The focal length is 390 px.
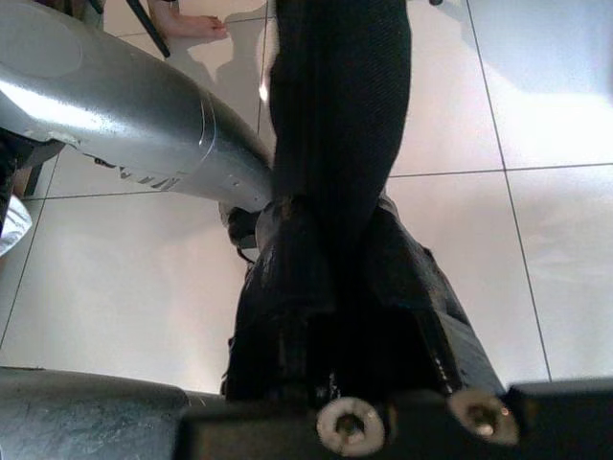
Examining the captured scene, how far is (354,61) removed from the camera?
0.207 ft

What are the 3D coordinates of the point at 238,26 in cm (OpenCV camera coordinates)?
(-19.1, -56.5, 108.4)

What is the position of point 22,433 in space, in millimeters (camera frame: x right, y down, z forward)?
(-128, 94, 174)

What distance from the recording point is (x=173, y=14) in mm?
1042

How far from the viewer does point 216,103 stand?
1.046 ft

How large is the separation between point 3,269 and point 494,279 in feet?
3.58

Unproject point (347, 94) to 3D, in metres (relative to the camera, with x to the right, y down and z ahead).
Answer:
(0.007, -0.022, 0.064)

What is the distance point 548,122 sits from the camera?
2.741ft

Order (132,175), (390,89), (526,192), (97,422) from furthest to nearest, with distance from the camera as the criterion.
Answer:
1. (526,192)
2. (132,175)
3. (97,422)
4. (390,89)

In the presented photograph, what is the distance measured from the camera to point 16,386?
0.613 feet

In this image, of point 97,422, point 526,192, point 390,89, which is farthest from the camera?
point 526,192

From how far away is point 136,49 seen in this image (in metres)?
0.27

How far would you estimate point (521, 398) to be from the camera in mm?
58

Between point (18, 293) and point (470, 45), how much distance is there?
4.059 ft

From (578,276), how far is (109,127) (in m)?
0.79

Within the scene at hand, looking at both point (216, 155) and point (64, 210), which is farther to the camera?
point (64, 210)

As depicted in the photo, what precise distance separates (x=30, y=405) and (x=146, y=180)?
184mm

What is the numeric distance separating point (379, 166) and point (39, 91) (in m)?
0.24

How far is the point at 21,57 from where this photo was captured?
0.698ft

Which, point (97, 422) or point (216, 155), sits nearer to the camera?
point (97, 422)

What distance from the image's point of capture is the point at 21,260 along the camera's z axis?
909 mm

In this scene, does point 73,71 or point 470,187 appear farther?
point 470,187

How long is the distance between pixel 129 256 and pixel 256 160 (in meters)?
0.60
